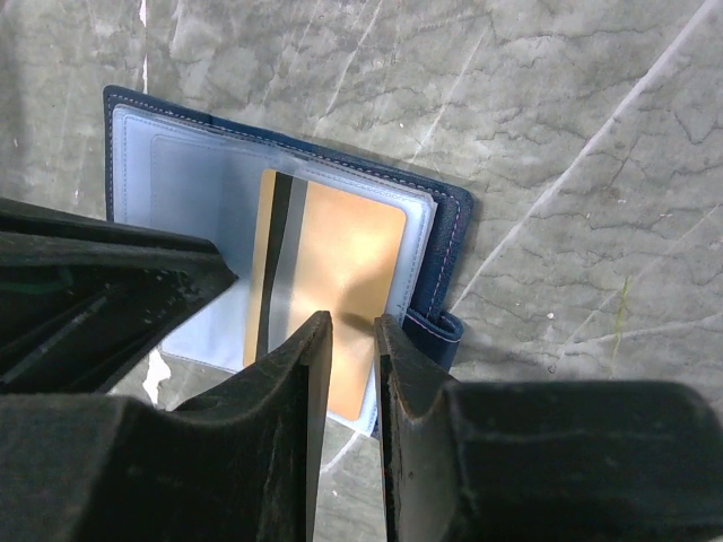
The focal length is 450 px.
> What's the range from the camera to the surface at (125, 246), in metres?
0.135 m
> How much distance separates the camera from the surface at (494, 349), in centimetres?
14.9 cm
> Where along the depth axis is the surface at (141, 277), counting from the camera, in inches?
5.4 in
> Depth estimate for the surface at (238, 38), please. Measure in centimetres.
15.6 cm
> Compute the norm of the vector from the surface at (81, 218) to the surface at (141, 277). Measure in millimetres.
30 mm
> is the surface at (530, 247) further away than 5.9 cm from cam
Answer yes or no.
yes
